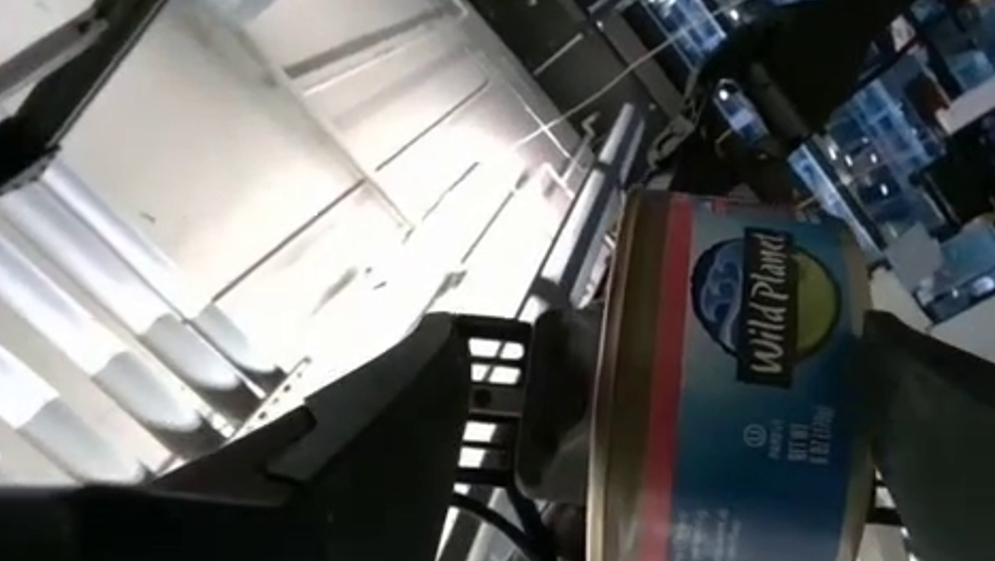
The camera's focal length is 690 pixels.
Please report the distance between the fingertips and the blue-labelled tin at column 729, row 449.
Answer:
Looks like 1.9 centimetres.
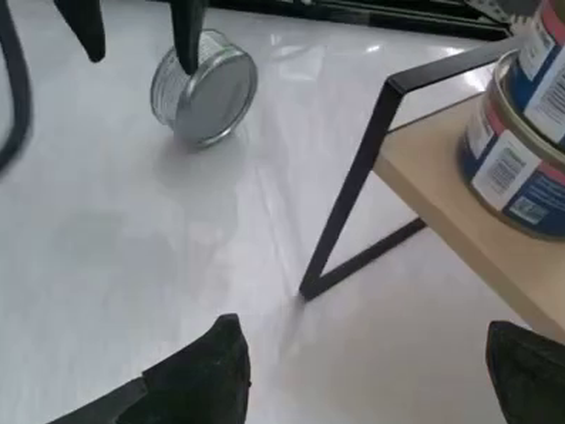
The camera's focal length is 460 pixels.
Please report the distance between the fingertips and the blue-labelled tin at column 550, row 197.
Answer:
Looks like 12.3 centimetres.
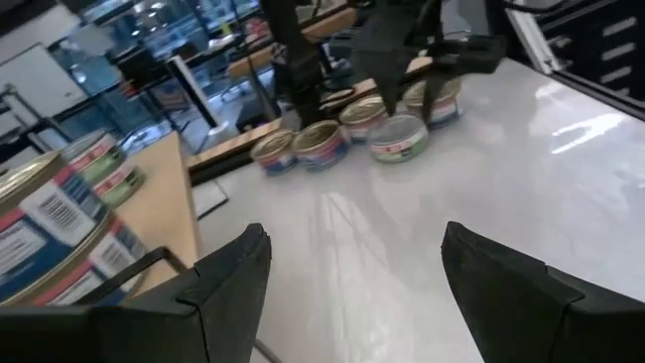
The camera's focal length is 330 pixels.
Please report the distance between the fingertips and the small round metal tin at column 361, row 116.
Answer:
Looks like 42.7 centimetres.
